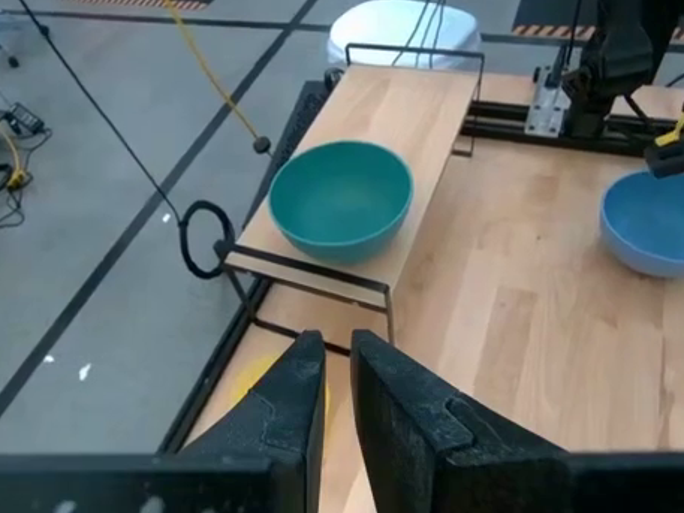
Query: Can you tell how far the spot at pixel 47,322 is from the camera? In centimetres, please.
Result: The spot at pixel 47,322 sits about 175.2 cm away.
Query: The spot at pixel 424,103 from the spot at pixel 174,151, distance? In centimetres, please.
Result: I'd say 185.6 cm.
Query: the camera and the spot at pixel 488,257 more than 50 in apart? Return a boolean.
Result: false
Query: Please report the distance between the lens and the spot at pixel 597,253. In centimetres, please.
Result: Close to 67.6 cm.
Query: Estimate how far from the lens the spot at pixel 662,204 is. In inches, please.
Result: Looks like 25.9 in.
